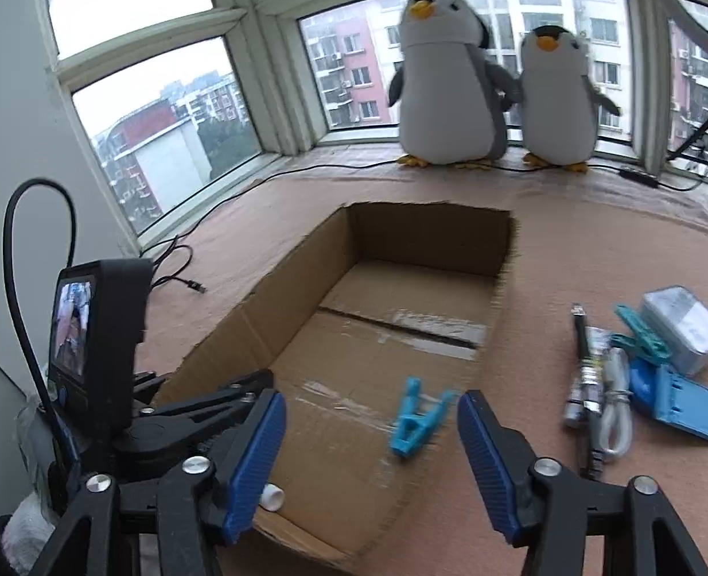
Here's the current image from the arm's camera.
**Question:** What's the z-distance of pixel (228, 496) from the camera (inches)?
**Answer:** 2.6in

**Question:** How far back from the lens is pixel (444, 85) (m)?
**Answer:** 0.434m

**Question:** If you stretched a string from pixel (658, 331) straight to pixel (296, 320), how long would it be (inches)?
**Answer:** 11.3in

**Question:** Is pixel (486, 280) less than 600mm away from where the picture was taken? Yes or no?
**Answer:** Yes

